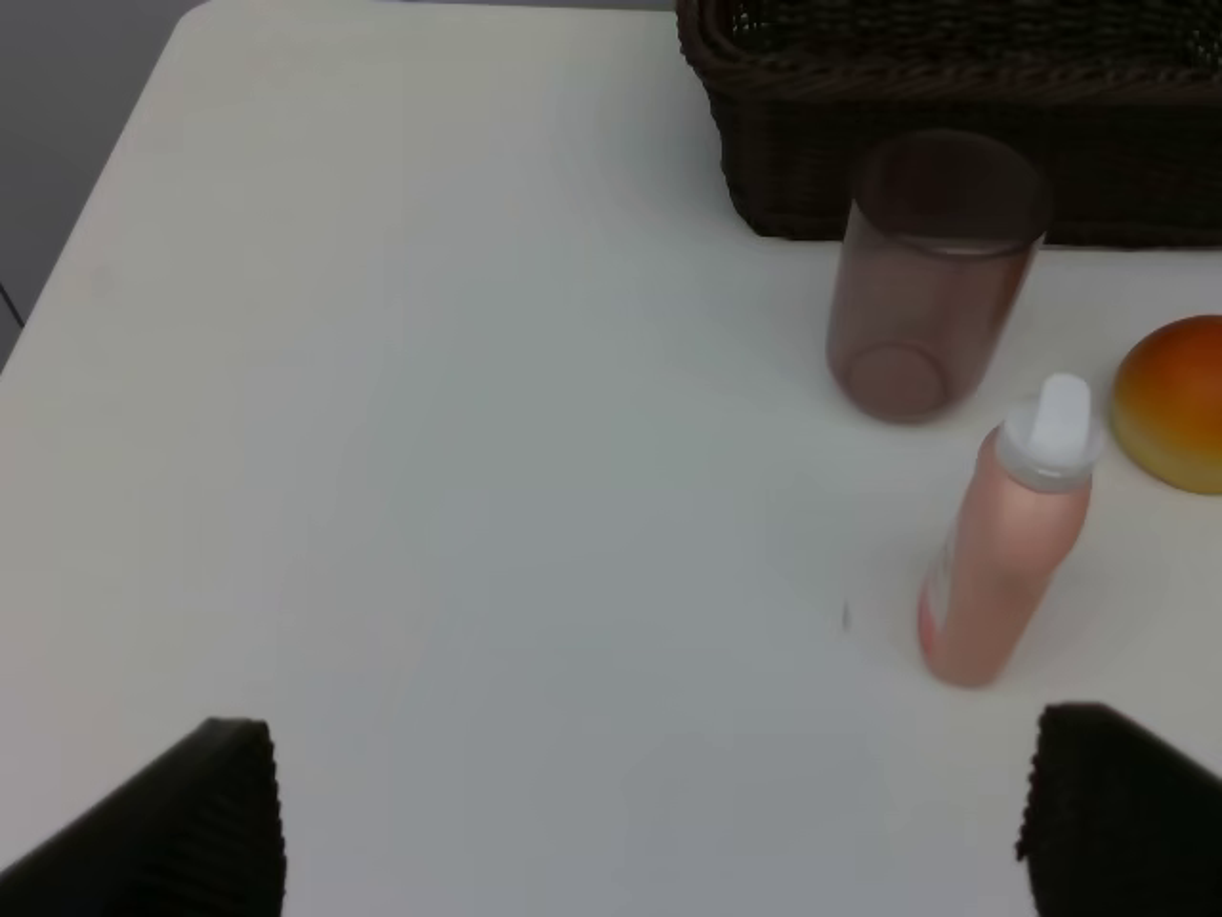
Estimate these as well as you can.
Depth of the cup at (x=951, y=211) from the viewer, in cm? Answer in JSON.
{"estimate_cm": 40.1}
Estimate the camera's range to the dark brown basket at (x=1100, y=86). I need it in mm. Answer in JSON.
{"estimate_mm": 442}
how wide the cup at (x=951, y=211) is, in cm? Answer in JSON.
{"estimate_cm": 6.2}
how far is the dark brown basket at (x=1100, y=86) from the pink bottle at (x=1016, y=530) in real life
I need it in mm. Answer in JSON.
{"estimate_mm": 204}
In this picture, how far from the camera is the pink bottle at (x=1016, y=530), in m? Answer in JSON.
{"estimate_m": 0.334}
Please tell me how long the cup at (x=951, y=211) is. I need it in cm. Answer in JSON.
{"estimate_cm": 11.1}
